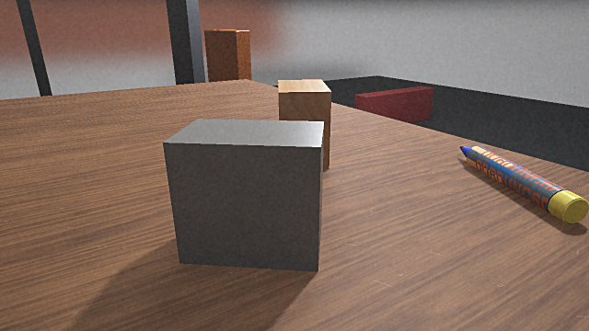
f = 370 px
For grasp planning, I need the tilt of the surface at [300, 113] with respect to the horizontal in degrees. 90 degrees
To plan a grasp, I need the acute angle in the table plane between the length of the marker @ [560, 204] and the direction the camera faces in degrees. 8 degrees
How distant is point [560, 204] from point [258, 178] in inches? 7.5 inches
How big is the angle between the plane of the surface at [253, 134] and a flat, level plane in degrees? 0 degrees
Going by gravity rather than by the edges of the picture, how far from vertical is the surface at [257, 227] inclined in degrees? 0 degrees
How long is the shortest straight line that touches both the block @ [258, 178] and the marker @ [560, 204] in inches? 5.7 inches
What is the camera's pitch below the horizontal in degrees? 21 degrees
